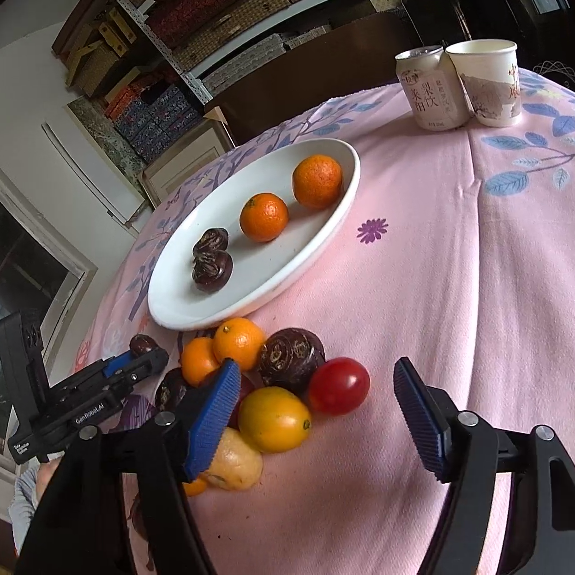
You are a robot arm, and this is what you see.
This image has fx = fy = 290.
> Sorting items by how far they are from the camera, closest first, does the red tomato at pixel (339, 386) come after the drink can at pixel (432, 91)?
No
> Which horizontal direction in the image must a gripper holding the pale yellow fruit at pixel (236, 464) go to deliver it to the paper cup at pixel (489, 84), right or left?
Right
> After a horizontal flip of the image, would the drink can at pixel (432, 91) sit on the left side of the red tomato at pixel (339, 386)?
Yes
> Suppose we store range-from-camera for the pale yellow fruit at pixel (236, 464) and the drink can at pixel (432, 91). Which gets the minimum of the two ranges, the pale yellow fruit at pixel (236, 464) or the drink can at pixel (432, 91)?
The pale yellow fruit
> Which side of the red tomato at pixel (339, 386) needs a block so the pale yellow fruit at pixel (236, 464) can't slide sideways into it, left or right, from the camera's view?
Left
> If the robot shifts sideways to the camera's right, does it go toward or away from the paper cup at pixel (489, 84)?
Toward
